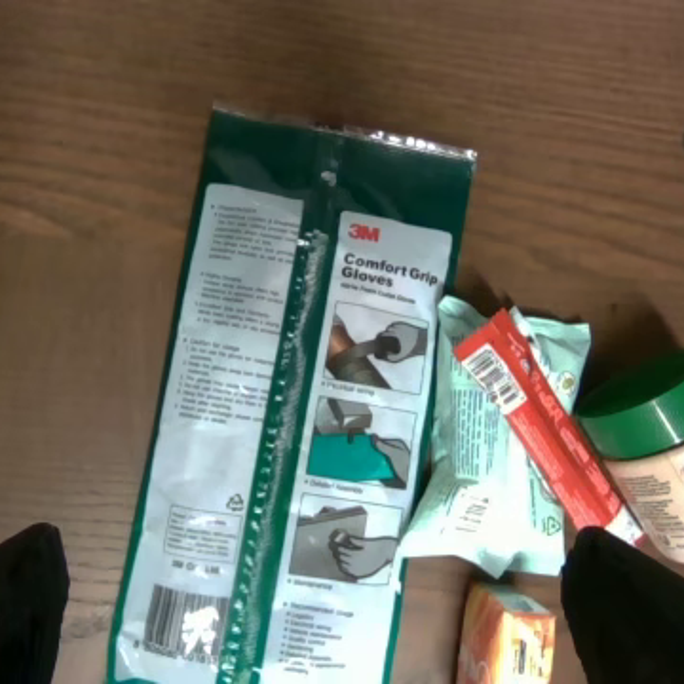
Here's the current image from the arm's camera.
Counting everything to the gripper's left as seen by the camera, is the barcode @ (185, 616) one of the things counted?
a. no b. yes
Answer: b
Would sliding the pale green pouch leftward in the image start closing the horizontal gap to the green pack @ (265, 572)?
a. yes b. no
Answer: a
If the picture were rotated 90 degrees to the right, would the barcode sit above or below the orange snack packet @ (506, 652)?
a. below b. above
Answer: b
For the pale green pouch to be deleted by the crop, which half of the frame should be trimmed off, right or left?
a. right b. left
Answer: a
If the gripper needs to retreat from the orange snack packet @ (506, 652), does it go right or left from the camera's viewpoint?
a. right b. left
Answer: b
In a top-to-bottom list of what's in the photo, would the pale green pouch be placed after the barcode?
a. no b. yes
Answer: a
